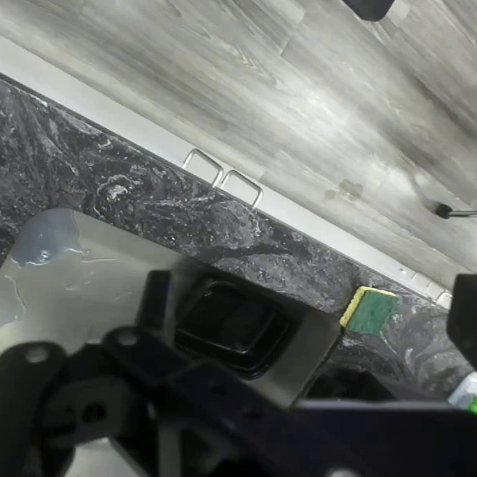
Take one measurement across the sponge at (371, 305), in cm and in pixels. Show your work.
Physical span: about 8.0 cm
Edges: (358, 331), (381, 289)
Span in pixels = sqrt((381 - 358)^2 + (331 - 289)^2) = 48 px
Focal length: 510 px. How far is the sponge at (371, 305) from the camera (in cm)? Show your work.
Distance = focal length * physical span / span in pixels = 510 * 8.0 / 48 = 85.0 cm
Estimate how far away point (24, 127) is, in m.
0.478
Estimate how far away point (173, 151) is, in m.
0.603
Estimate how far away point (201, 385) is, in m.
0.092
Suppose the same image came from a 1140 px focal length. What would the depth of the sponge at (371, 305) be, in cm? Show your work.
Distance = focal length * physical span / span in pixels = 1140 * 8.0 / 48 = 190.0 cm
